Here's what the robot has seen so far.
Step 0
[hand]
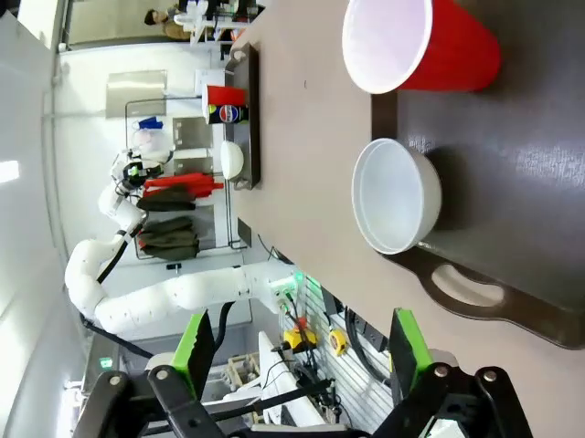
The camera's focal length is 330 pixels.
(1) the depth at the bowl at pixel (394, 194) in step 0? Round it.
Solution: 1 foot
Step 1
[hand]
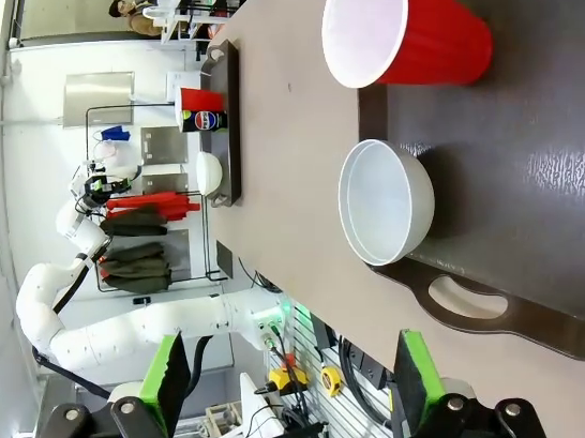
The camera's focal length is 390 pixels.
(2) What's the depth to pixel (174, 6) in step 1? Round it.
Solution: 8 feet
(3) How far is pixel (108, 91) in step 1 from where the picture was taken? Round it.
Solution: 11 feet
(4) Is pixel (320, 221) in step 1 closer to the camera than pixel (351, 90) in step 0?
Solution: No
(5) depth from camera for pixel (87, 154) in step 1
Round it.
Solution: 12 feet
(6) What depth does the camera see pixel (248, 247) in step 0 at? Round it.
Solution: 14 feet
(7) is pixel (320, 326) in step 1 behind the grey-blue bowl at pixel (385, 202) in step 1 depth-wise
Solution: Yes
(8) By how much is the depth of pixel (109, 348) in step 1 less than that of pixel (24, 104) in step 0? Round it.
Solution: 4 feet
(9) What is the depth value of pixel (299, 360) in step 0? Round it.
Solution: 3 feet
